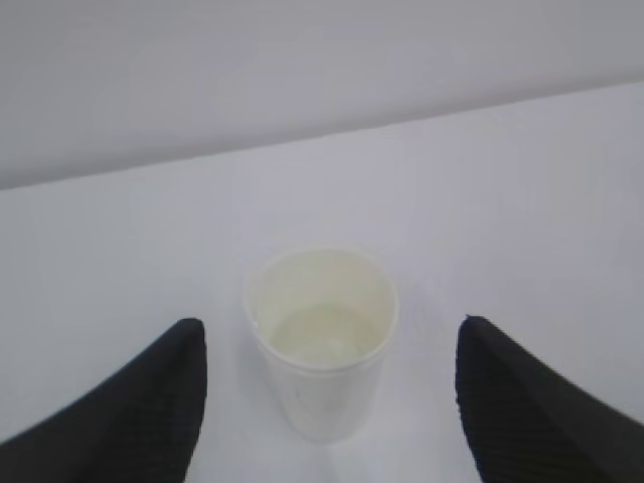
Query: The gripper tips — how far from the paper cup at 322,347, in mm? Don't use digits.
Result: two hundred eight millimetres
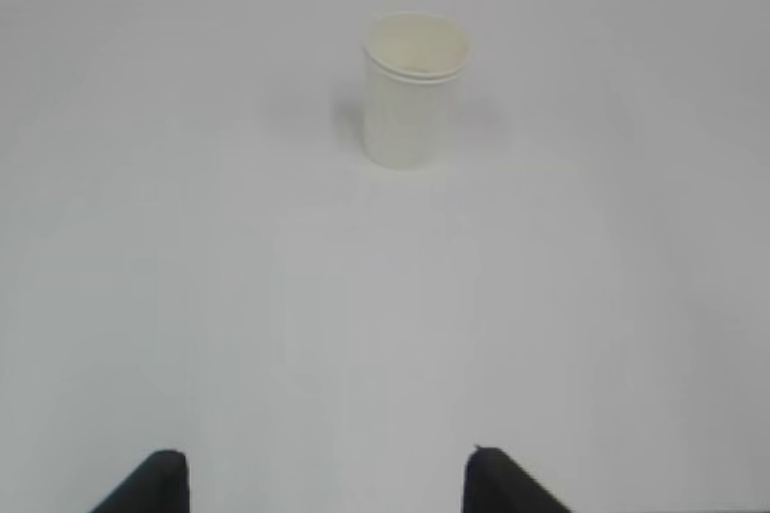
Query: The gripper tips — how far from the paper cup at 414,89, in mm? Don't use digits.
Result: three hundred eighty-six millimetres
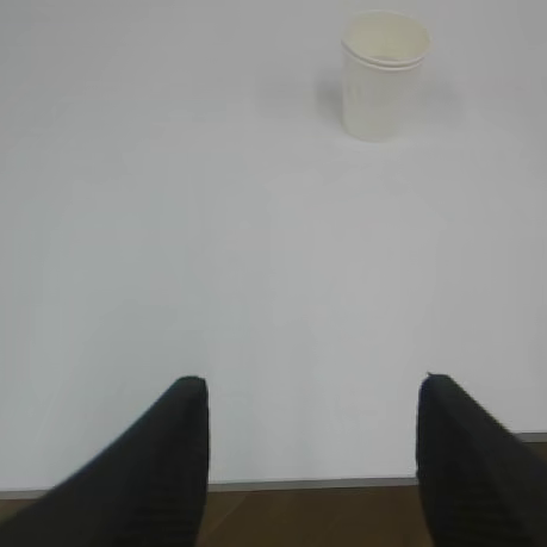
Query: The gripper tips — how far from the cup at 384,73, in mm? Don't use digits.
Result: three hundred eighty-three millimetres
